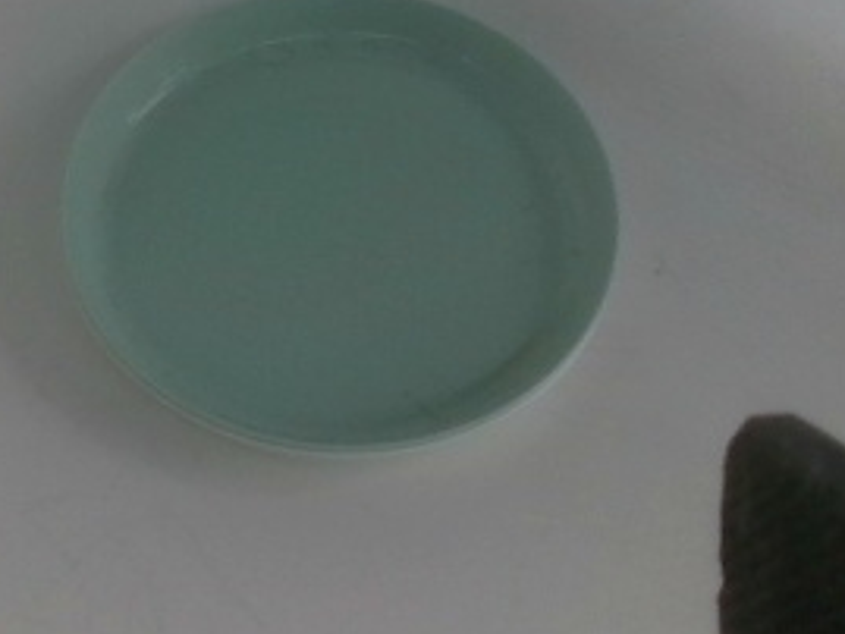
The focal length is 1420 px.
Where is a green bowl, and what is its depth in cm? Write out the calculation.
Location: (337, 193)
Opposite edges: (67, 219), (614, 219)
Size in pixels = 614 − 67 = 547 px
Real size ≈ 18.0 cm
Distance from the camera = focal length × real size / size in pixels = 1420 × 18.0 / 547 = 46.7 cm
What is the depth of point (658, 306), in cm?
47.8
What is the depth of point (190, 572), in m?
0.421
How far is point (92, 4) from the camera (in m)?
0.572
